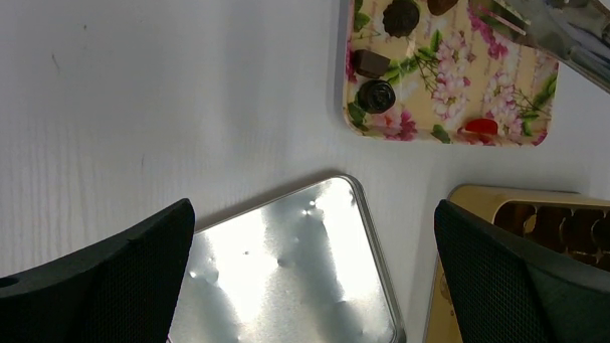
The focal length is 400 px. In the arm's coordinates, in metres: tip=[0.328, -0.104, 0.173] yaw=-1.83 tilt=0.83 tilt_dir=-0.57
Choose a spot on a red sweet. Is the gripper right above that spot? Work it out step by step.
Red sweet: at (480, 126)
Spot straight below the gripper: (248, 168)
Offset right in the image ≈ 0.206 m
Offset up in the image ≈ 0.033 m
Image right, in the arm's axes = (cos(yaw), sin(yaw)) = (cos(-1.83), sin(-1.83)) = (-0.256, -0.967)
Image up, in the arm's axes = (-sin(yaw), cos(yaw)) = (0.967, -0.256)
Move = offset right * image right + offset up * image up = 0.206 * (-0.256, -0.967) + 0.033 * (0.967, -0.256) = (-0.021, -0.208) m
New position = tip + move = (0.328, -0.104) + (-0.021, -0.208) = (0.307, -0.312) m
Length of the move = sqrt((-0.021)^2 + (-0.208)^2) = 0.209 m
Lined up (within 0.02 m)? 0.209 >= 0.02, so no
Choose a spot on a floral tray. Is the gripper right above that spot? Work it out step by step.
Floral tray: at (454, 74)
Spot straight below the gripper: (248, 168)
Offset right in the image ≈ 0.178 m
Offset up in the image ≈ 0.077 m
Image right, in the arm's axes = (cos(yaw), sin(yaw)) = (cos(-1.83), sin(-1.83)) = (-0.256, -0.967)
Image up, in the arm's axes = (-sin(yaw), cos(yaw)) = (0.967, -0.256)
Move = offset right * image right + offset up * image up = 0.178 * (-0.256, -0.967) + 0.077 * (0.967, -0.256) = (0.029, -0.192) m
New position = tip + move = (0.328, -0.104) + (0.029, -0.192) = (0.357, -0.296) m
Length of the move = sqrt(0.029^2 + (-0.192)^2) = 0.194 m
Lined up (within 0.02 m)? 0.194 >= 0.02, so no
